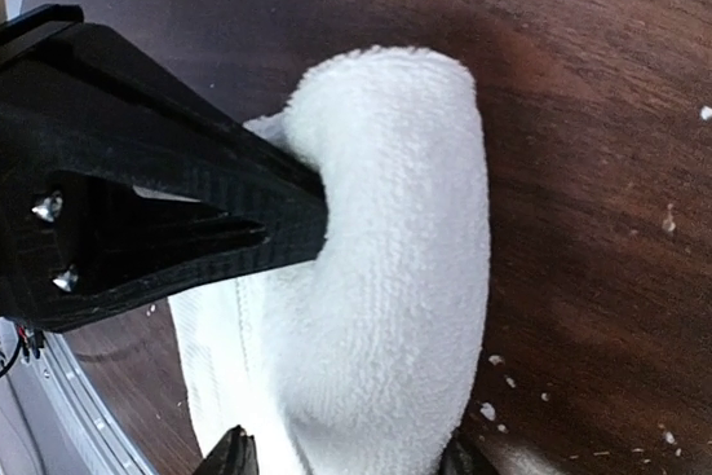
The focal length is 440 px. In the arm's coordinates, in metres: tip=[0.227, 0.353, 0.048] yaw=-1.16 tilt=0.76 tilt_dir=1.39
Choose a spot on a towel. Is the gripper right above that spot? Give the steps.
Towel: pixel (343, 355)
Where the gripper would land: (343, 448)
Offset right in the picture ≈ 0.001 m
Offset up in the picture ≈ 0.024 m
Picture right, in the arm's axes = (cos(yaw), sin(yaw)) = (cos(-1.16), sin(-1.16)) = (0.399, -0.917)
Picture up, in the arm's axes = (-sin(yaw), cos(yaw)) = (0.917, 0.399)
Move = offset right × picture right + offset up × picture up = 0.001 × (0.399, -0.917) + 0.024 × (0.917, 0.399) = (0.022, 0.009) m
Target = tip + move = (0.227, 0.353) + (0.022, 0.009) = (0.249, 0.362) m
Distance to move = √(0.022² + 0.009²) = 0.024 m
Lined up (within 0.02 m)? 0.024 ≥ 0.02, so no
